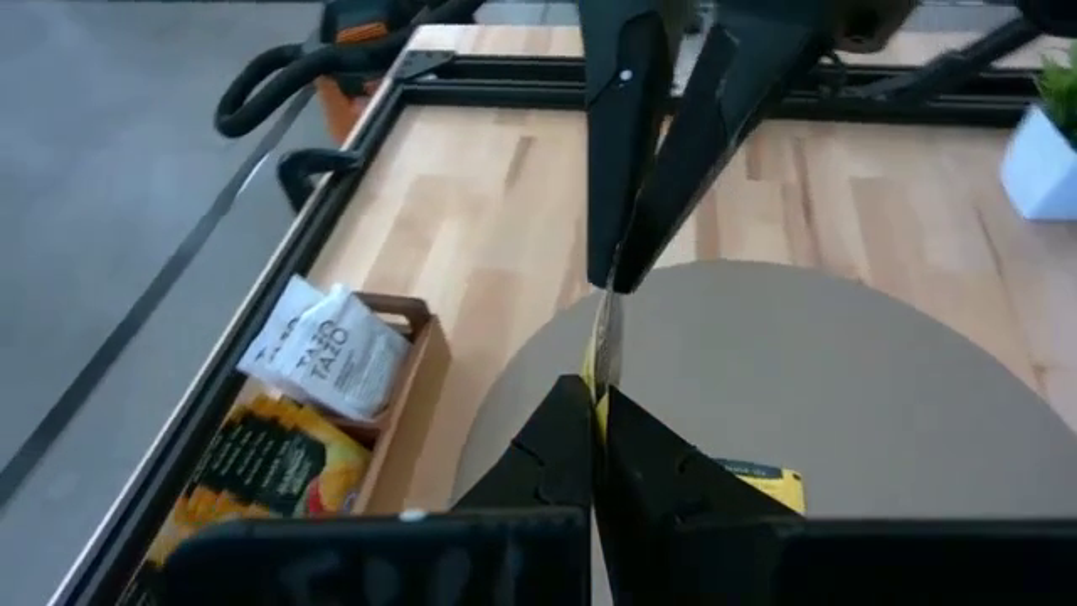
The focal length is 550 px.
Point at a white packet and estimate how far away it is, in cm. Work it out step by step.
Pixel: (325, 344)
Edges: (295, 323), (391, 382)
Span in pixels = sqrt((391 - 295)**2 + (382 - 323)**2) = 113 px
True span ~ 6.7 cm
Distance = focal length * true span / span in pixels = 550 * 6.7 / 113 = 32.6 cm
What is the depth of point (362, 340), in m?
0.332
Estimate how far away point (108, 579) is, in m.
0.307
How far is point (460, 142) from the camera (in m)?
0.552
